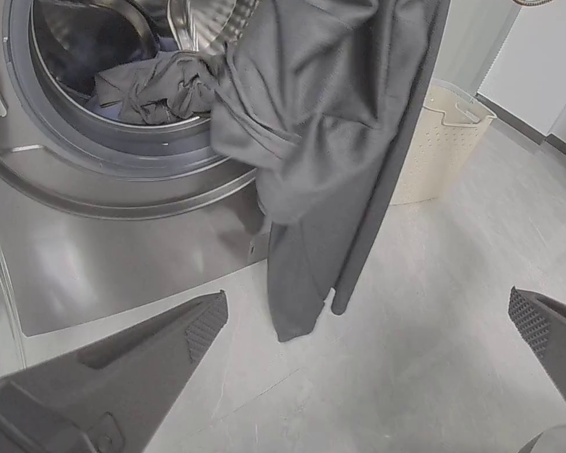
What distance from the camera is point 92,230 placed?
1.197ft

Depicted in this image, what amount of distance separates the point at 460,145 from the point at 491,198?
445mm

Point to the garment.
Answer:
[327,47]

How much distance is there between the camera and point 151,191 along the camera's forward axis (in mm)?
378

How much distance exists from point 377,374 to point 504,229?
0.781m

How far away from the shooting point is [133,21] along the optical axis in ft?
1.410

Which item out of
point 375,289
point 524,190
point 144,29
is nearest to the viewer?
point 144,29

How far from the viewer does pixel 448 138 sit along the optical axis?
2.395ft

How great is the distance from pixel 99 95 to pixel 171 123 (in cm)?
13.6

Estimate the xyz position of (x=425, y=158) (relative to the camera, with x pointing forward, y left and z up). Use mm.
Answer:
(757, -397, 182)

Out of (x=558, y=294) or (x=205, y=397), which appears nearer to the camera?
(x=205, y=397)

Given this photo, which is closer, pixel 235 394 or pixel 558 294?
pixel 235 394

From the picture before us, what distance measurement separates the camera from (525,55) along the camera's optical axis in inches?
59.14

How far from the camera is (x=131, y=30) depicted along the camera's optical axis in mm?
448

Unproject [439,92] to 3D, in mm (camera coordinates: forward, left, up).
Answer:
(895, -552, 468)

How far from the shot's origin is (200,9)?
18.66 inches

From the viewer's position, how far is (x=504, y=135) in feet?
5.427

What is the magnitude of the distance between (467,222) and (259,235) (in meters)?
0.747
